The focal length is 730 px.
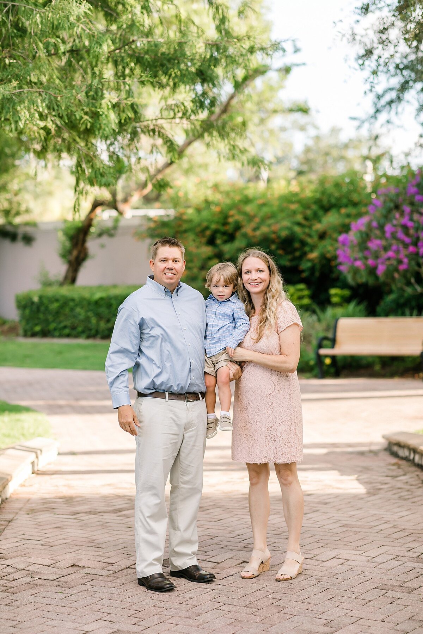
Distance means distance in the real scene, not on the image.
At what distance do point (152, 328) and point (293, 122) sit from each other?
52432mm

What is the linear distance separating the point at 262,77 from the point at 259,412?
55.3 feet

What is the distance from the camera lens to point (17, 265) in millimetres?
24969

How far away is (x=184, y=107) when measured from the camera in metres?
6.55

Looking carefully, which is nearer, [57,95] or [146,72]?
[57,95]

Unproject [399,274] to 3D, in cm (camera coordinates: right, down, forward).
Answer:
(346, -77, 1335)

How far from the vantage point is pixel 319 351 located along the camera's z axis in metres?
12.9

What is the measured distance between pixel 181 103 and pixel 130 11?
90 centimetres

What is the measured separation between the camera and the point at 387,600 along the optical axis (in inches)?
150

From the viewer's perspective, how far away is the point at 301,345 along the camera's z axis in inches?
547

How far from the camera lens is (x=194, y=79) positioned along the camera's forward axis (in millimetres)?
6359

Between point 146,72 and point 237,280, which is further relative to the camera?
point 146,72

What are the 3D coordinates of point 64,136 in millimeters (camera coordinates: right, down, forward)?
(-1290, -1581, 6367)

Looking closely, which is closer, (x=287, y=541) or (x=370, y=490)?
(x=287, y=541)

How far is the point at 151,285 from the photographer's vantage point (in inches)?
166

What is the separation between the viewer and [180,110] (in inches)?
261

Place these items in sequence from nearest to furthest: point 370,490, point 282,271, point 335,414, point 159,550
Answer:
point 159,550 < point 370,490 < point 335,414 < point 282,271

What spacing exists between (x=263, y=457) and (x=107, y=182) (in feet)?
9.32

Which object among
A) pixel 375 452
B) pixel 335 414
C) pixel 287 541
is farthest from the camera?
pixel 335 414

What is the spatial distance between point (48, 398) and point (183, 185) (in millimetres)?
10563

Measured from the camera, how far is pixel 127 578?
4.21m

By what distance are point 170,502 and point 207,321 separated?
1.08m

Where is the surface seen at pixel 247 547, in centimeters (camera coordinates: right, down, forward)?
(24, 151, 477)
